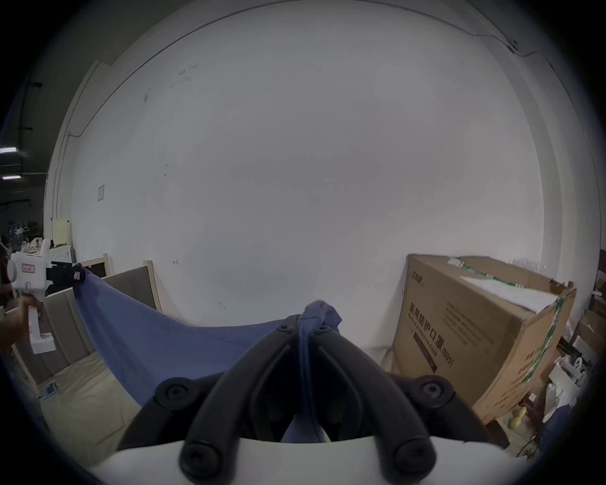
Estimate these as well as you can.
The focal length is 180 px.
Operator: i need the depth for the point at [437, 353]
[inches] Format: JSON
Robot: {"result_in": 14.8}
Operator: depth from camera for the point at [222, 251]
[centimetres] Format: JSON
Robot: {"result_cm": 84.9}
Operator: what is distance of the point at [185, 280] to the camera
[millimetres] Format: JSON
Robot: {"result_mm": 914}
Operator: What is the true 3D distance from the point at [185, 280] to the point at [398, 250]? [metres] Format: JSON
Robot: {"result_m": 1.163}
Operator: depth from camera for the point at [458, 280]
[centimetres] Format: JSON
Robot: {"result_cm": 36.0}
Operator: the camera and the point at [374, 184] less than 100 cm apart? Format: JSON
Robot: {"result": true}
